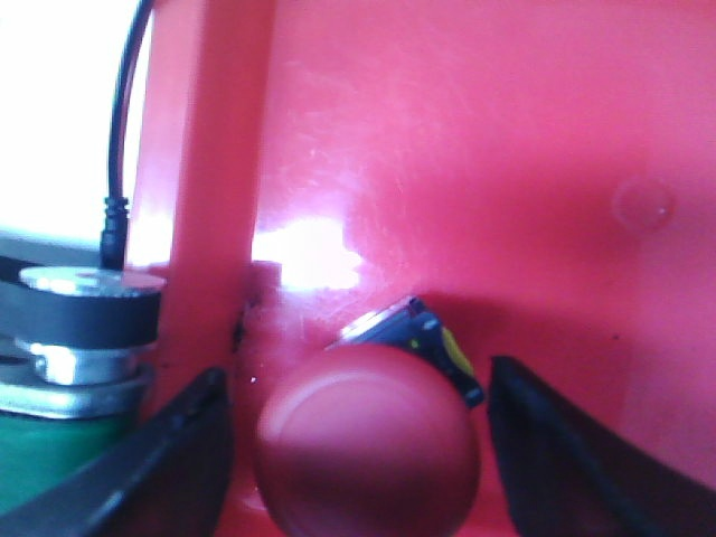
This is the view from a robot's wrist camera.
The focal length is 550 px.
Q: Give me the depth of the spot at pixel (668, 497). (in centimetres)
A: 6.7 centimetres
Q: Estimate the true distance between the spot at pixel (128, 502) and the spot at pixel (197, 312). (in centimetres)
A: 8.0 centimetres
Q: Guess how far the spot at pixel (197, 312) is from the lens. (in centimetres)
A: 14.7 centimetres
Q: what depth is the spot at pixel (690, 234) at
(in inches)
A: 6.2 inches
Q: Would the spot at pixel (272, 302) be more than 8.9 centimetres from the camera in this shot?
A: yep
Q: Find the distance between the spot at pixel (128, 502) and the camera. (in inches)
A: 2.7 inches
